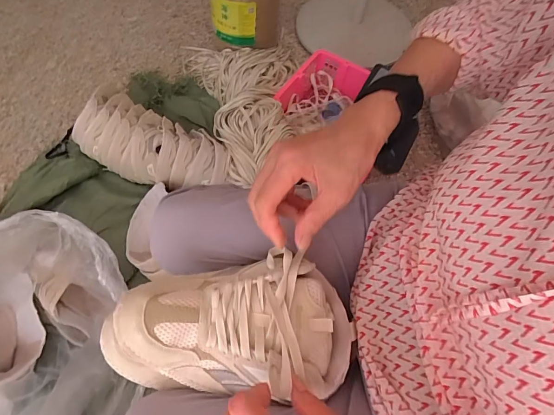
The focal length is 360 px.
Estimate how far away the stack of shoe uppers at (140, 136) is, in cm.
88.2
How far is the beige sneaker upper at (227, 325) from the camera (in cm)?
34.0
